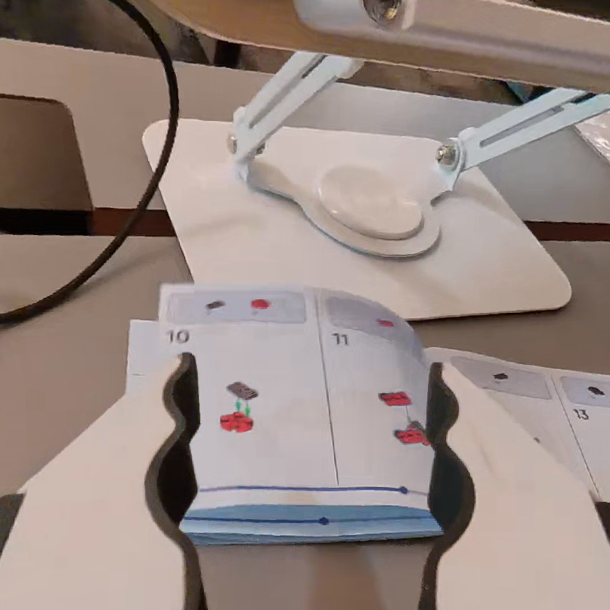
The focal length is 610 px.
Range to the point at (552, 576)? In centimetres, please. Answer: Measured from the camera, the point at (552, 576) is 7.3 centimetres away.
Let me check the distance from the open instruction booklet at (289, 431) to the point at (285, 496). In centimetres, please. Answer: The 3D distance between the open instruction booklet at (289, 431) and the point at (285, 496) comes to 2.5 centimetres.
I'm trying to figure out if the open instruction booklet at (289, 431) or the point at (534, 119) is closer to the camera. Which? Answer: In this photo, of the open instruction booklet at (289, 431) and the point at (534, 119), the one closer to the camera is the open instruction booklet at (289, 431).
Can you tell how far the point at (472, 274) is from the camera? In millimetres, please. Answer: The point at (472, 274) has a depth from the camera of 349 millimetres.
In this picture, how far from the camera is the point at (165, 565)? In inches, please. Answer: The point at (165, 565) sits 3.0 inches from the camera.
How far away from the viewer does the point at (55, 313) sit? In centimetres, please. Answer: The depth of the point at (55, 313) is 25.4 centimetres.
